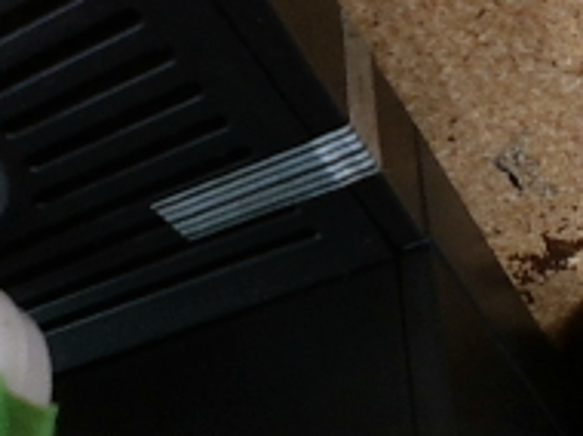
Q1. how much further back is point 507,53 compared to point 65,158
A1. Around 1 inch, I think.

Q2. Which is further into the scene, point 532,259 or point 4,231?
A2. I'd go with point 532,259.

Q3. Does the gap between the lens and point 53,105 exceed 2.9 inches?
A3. Yes.

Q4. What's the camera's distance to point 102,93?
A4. About 5 inches from the camera.

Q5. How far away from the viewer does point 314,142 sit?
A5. 5 inches from the camera.

